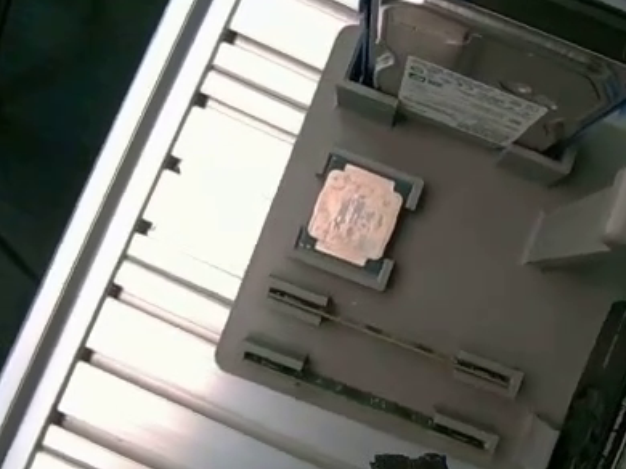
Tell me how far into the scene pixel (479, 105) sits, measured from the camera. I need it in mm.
284 mm

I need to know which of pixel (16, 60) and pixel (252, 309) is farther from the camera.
pixel (16, 60)

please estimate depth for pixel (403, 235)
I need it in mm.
350 mm

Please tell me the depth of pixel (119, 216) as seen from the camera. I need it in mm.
374 mm

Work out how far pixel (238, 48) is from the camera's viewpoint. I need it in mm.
376 mm

